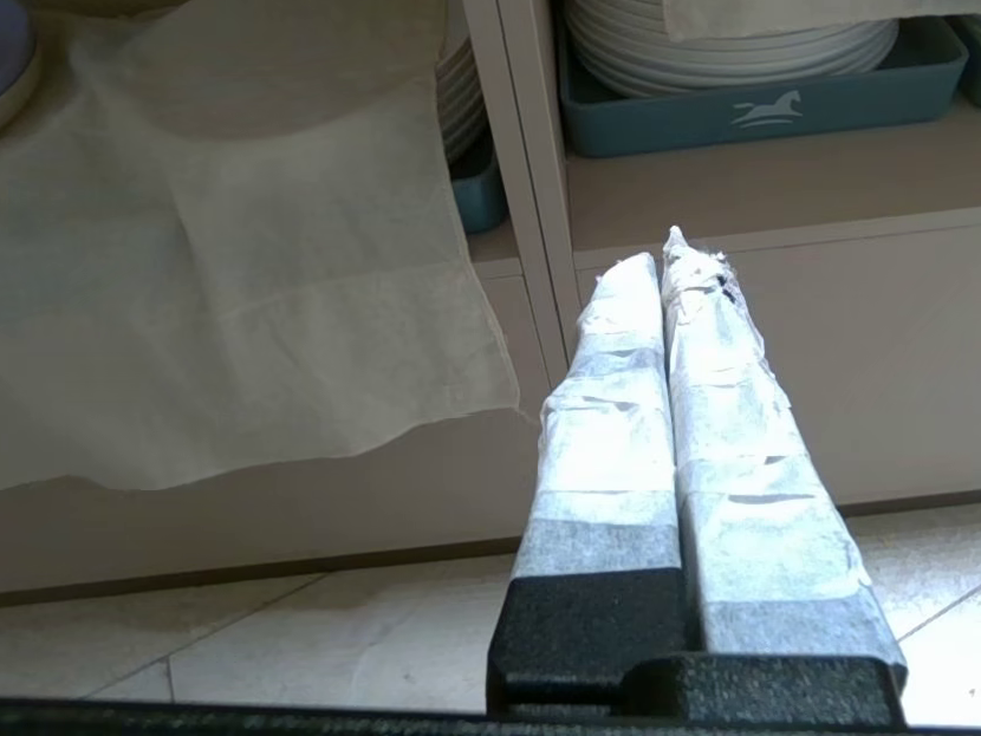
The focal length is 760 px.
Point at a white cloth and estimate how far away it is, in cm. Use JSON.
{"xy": [161, 300], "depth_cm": 43.9}
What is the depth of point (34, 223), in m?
0.438
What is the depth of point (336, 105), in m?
0.440
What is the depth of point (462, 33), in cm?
47.6
